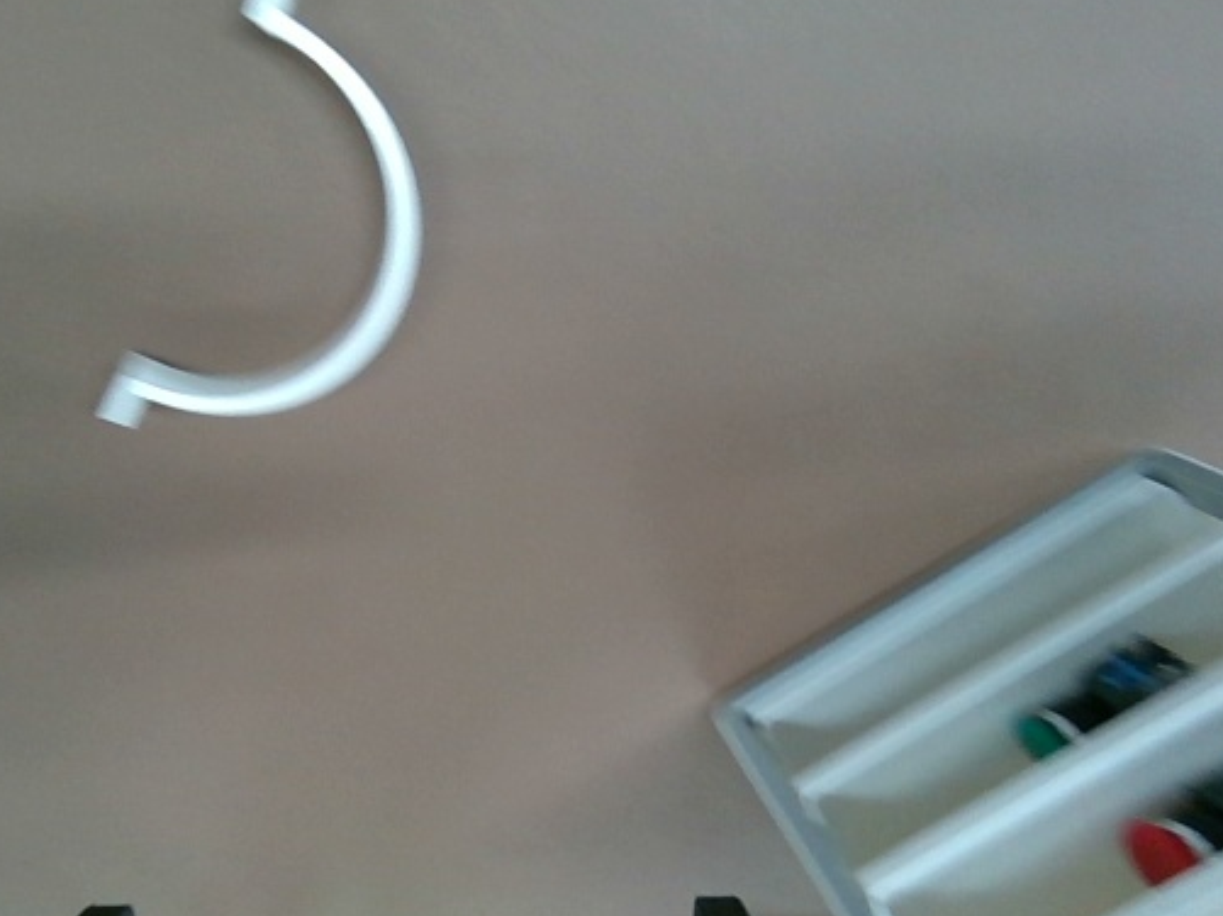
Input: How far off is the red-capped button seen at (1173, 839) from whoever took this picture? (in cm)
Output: 40.4 centimetres.
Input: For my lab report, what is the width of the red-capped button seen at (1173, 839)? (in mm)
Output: 27 millimetres.
